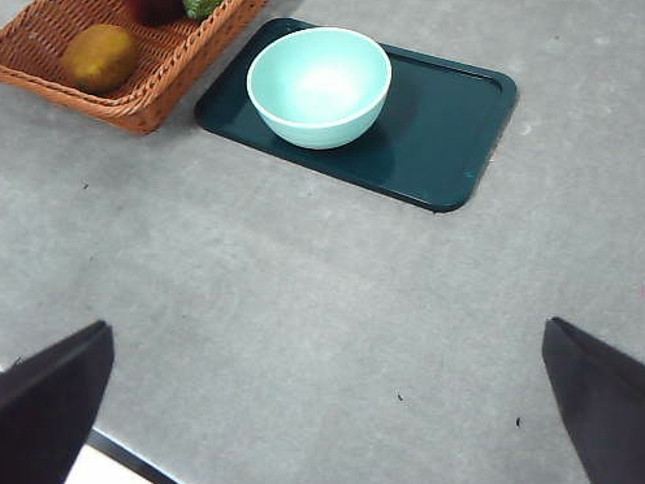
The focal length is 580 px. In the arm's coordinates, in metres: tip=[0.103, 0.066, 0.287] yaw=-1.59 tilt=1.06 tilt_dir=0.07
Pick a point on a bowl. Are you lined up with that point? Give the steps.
Bowl: pixel (319, 85)
Spot straight below the gripper: below the image
Error right in the image ≈ -0.043 m
Error up in the image ≈ 0.361 m
Image right, in the arm's axes = (cos(yaw), sin(yaw)) = (cos(-1.59), sin(-1.59)) = (-0.019, -1.000)
Image up, in the arm's axes = (-sin(yaw), cos(yaw)) = (1.000, -0.019)
Move = error right × image right + error up × image up = -0.043 × (-0.019, -1.000) + 0.361 × (1.000, -0.019) = (0.362, 0.036) m
Target = tip + move = (0.103, 0.066) + (0.362, 0.036) = (0.465, 0.102) m
Distance to move = √(0.362² + 0.036²) = 0.364 m
Lined up (within 0.02 m)? 0.364 ≥ 0.02, so no
